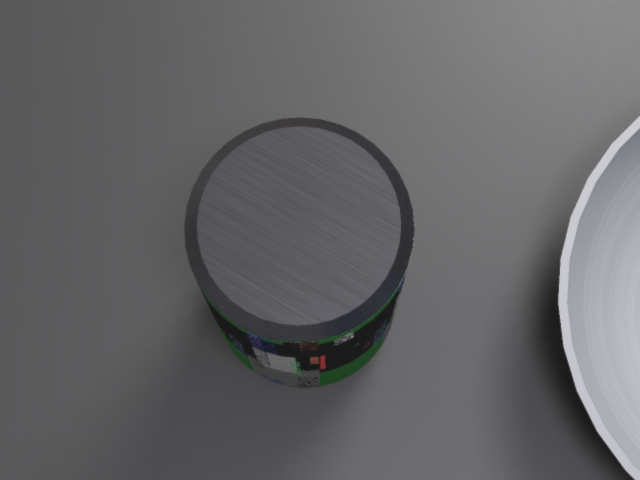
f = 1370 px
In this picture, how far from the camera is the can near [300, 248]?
approx. 15.2 inches
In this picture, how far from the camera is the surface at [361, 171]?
approx. 15.4 inches
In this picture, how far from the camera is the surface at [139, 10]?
approx. 21.0 inches
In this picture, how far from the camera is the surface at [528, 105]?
approx. 20.6 inches
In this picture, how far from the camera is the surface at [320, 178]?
approx. 15.4 inches
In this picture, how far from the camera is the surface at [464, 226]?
approx. 20.2 inches
